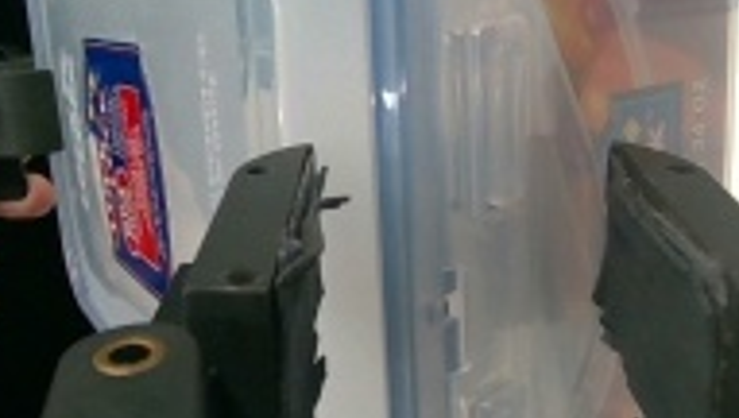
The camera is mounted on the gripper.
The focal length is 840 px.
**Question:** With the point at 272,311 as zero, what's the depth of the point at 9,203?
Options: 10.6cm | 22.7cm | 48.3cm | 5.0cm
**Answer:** 22.7cm

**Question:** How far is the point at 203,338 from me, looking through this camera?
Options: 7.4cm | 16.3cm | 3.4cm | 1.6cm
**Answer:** 7.4cm

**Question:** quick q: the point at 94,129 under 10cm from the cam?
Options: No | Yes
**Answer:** No

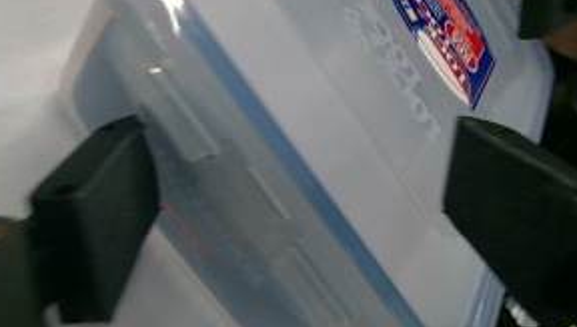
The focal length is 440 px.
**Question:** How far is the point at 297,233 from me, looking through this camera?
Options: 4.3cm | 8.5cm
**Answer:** 8.5cm

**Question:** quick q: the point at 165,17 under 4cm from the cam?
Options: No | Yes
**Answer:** No

